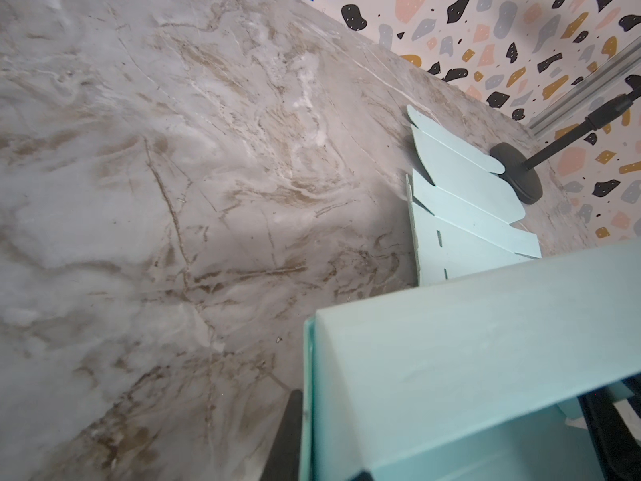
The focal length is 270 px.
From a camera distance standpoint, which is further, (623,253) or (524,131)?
(524,131)

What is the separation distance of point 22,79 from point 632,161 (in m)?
0.93

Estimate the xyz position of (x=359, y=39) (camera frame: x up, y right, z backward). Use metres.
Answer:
(0.281, 0.058, -0.421)

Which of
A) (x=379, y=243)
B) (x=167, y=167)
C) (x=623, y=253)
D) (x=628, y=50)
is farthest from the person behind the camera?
(x=628, y=50)

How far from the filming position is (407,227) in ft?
0.93

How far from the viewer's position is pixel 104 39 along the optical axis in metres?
0.20

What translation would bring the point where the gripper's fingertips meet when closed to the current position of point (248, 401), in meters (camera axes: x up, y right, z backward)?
(-0.030, -0.038, -0.056)

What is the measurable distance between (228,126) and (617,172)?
0.81m

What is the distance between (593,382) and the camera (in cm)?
6.8

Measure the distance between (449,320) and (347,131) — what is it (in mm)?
264

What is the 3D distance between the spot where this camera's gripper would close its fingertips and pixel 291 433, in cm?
2.2

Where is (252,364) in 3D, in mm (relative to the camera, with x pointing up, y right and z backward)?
(-69, -41, -156)

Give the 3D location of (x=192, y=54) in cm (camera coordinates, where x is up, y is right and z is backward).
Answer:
(15.2, -11.2, -24.1)

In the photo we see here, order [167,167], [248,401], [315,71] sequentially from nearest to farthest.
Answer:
[248,401], [167,167], [315,71]

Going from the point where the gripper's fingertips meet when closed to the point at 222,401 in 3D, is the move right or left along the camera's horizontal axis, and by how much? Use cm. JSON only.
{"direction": "left", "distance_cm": 5.0}

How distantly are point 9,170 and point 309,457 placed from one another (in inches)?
7.76

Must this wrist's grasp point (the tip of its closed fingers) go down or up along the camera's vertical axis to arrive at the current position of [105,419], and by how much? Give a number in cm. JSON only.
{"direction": "down", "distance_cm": 2.1}

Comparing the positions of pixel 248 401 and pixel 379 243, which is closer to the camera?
pixel 248 401

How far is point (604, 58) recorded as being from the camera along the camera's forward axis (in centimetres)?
60.1

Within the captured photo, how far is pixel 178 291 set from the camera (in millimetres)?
154

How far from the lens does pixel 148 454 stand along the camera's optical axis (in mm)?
119

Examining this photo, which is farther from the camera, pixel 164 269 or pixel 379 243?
pixel 379 243

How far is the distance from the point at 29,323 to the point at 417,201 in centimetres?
31.0

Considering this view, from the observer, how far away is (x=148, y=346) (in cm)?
13.6

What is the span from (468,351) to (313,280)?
5.39 inches

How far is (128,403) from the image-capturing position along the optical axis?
0.404 ft

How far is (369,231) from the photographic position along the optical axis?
0.25 m
